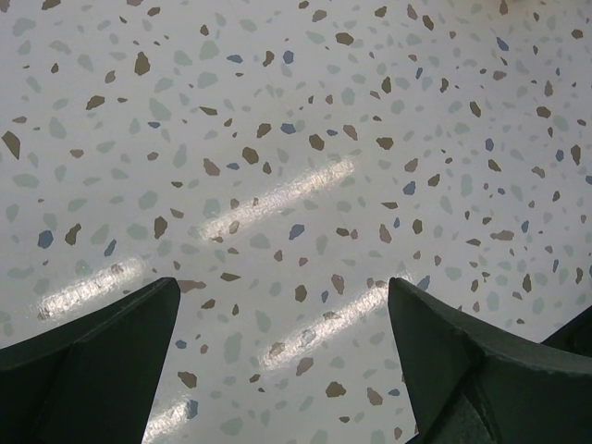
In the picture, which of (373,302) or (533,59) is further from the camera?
(533,59)

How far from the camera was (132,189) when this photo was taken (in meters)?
0.332

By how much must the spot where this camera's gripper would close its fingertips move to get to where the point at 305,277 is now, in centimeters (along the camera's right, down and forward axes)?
(1.2, 2.6, 20.5)

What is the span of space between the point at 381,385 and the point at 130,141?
337 mm

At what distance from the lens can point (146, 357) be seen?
0.381 ft

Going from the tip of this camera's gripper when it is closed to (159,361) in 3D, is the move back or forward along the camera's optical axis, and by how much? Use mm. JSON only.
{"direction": "back", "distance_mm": 21}

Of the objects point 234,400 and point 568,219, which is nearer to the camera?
point 234,400

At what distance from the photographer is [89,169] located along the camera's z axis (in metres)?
0.327

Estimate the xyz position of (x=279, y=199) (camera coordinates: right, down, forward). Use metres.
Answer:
(-0.022, -0.025, 0.359)

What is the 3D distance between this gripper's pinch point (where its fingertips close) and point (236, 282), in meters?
0.200

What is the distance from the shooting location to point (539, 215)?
16.57 inches

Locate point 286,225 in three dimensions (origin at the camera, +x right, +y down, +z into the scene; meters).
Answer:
(-0.015, 0.000, 0.357)

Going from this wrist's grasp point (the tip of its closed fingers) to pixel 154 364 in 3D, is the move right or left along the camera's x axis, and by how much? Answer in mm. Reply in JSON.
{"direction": "left", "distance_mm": 42}

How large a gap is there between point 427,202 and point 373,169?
71 millimetres

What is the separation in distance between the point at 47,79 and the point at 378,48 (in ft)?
1.115

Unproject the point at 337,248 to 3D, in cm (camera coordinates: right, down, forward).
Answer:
(3.5, 2.4, 36.4)

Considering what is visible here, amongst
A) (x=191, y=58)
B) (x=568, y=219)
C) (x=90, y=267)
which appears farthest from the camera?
(x=568, y=219)

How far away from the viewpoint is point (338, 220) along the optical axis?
36.9 cm

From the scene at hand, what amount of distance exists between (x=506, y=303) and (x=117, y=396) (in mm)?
407

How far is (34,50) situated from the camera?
1.090 ft

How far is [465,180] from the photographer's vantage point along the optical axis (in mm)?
407

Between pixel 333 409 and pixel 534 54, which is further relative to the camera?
pixel 534 54

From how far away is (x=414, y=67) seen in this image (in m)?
0.416

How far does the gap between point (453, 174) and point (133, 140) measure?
0.338 m

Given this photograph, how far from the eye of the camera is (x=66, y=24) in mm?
342

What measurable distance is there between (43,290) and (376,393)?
317mm

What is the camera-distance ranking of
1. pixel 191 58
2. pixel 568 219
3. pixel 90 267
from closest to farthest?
1. pixel 90 267
2. pixel 191 58
3. pixel 568 219
